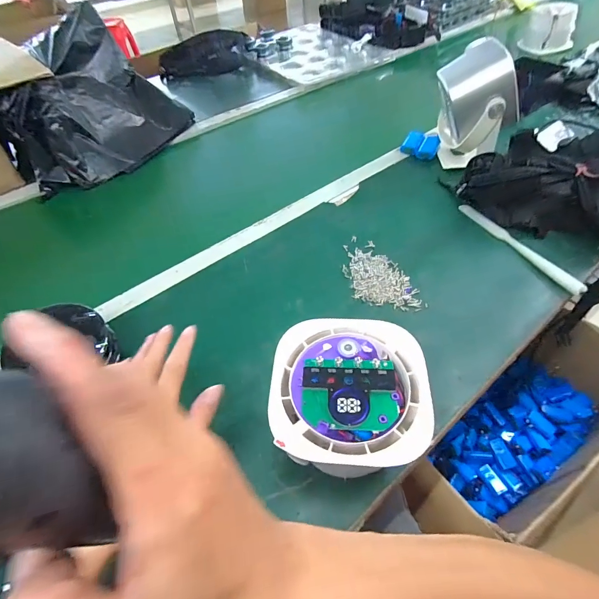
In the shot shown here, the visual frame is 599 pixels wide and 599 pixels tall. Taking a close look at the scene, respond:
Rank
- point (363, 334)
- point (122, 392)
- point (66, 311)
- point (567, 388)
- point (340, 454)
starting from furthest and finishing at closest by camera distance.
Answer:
point (567, 388) → point (66, 311) → point (363, 334) → point (340, 454) → point (122, 392)

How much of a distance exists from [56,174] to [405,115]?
1.062 metres

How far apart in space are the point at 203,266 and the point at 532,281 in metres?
0.494

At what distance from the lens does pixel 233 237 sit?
60.8 cm

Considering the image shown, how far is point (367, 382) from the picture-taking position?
0.323 meters

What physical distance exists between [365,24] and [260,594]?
1538 mm

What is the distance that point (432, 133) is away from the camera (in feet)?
2.541

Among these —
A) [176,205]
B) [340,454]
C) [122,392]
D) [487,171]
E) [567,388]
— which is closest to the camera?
[122,392]

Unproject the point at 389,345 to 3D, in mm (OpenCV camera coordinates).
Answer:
(88, 45, 353)

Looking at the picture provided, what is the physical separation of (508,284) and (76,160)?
0.841 metres

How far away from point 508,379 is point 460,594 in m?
0.869

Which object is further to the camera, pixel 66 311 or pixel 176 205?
pixel 176 205

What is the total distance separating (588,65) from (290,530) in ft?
3.816

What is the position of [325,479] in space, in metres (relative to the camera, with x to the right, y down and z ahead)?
(0.027, 0.183, 0.366)

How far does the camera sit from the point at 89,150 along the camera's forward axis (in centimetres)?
74.2

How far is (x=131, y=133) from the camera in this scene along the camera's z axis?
81.6 centimetres

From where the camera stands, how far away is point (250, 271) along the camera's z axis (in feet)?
1.800

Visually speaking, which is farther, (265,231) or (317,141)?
(317,141)

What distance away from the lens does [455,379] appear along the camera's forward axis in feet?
1.470

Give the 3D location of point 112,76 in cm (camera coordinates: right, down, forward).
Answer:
(-44.0, -52.4, 83.8)

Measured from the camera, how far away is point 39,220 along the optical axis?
2.526ft

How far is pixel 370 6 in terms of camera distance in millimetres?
1213

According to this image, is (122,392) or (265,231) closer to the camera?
(122,392)
